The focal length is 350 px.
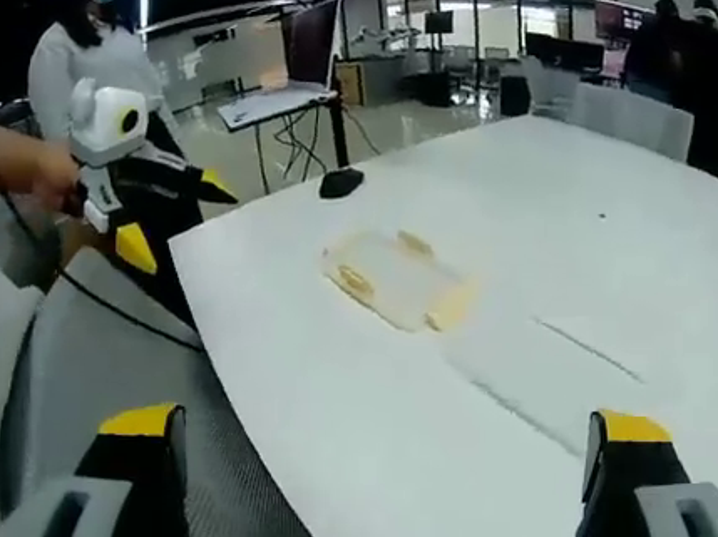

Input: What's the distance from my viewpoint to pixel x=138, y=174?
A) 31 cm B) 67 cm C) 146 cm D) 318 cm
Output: A) 31 cm
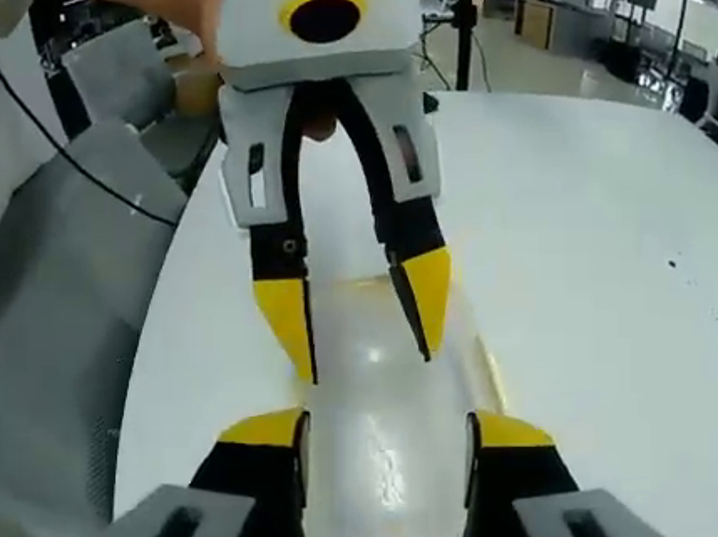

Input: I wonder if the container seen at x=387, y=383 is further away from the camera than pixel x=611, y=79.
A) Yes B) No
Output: B) No
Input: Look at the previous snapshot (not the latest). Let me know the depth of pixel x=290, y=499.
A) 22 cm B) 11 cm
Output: A) 22 cm
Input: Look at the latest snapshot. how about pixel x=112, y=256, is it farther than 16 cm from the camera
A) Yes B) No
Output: A) Yes
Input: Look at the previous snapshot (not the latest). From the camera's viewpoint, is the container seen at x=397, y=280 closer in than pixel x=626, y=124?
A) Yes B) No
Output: A) Yes
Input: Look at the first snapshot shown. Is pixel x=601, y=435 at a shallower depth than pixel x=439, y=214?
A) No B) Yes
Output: B) Yes
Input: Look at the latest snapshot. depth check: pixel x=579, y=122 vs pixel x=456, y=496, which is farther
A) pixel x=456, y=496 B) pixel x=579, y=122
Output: B) pixel x=579, y=122
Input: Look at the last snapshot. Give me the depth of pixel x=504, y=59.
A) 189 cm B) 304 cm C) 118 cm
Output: B) 304 cm
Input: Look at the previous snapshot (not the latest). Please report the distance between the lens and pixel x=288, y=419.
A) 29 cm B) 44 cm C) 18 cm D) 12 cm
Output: A) 29 cm
